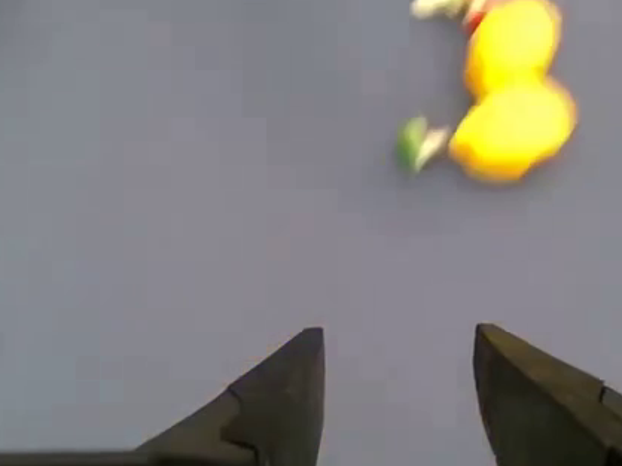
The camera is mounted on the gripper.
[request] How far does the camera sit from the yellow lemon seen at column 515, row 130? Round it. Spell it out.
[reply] twenty-seven centimetres
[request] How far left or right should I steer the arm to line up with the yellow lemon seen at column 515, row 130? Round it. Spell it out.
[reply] right eight centimetres
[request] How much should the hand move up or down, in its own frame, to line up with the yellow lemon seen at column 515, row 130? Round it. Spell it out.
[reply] up three centimetres
